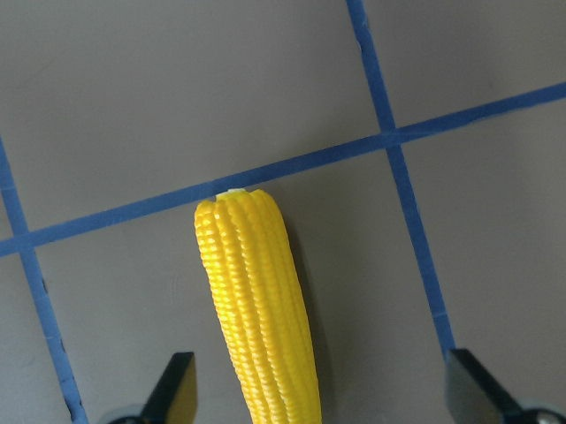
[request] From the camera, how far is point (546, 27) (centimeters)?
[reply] approx. 25.3cm
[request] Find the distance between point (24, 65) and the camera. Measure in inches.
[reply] approx. 9.9in
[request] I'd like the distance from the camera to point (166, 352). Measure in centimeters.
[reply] approx. 26.1cm
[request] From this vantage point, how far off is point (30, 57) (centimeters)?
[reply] approx. 25.0cm
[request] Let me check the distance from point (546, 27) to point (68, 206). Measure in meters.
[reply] approx. 0.318m
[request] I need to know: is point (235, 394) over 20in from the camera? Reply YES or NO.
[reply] NO
